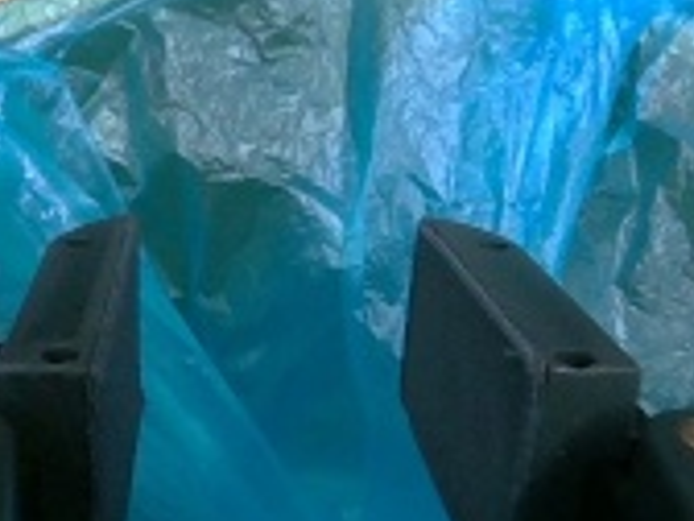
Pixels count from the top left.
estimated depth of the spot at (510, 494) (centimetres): 8
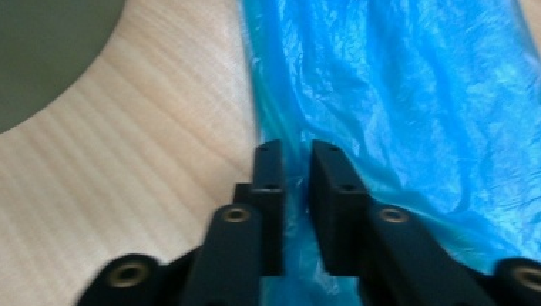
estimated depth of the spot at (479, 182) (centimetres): 9
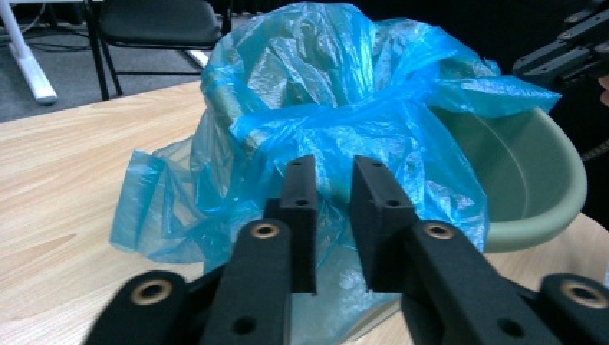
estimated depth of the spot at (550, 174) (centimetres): 18
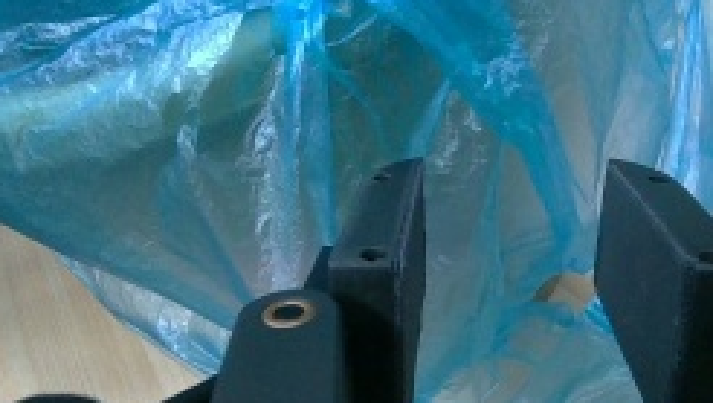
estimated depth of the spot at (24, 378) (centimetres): 34
